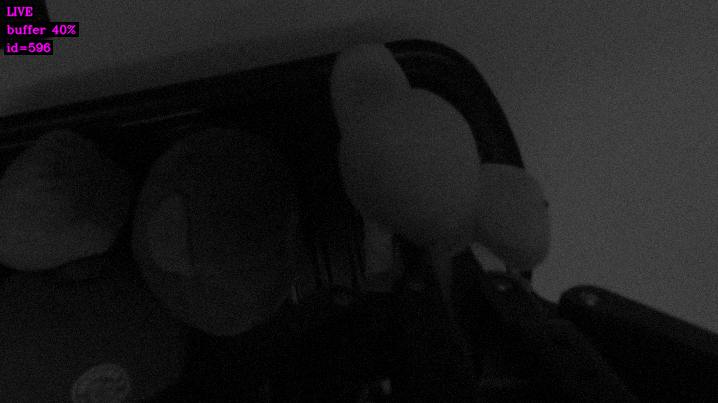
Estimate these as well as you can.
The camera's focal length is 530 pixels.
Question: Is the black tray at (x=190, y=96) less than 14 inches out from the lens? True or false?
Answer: True.

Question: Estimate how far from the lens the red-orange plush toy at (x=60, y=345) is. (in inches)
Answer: 7

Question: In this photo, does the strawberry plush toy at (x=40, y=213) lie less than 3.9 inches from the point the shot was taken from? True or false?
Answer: False.

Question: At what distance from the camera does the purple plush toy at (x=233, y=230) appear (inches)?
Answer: 7

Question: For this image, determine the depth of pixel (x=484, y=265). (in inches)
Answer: 6

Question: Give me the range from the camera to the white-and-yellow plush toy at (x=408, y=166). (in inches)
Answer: 6

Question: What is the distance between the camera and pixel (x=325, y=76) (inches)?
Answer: 9

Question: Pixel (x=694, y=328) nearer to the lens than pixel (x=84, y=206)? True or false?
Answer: True.

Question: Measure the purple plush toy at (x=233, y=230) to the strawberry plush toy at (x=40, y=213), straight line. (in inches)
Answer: 3

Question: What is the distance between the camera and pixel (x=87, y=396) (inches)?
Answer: 7

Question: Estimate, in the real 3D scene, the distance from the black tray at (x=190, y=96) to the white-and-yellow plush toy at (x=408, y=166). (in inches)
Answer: 5

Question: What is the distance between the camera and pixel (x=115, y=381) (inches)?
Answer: 8

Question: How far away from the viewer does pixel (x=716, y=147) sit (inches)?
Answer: 10

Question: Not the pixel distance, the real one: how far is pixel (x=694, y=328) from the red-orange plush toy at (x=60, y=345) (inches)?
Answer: 8

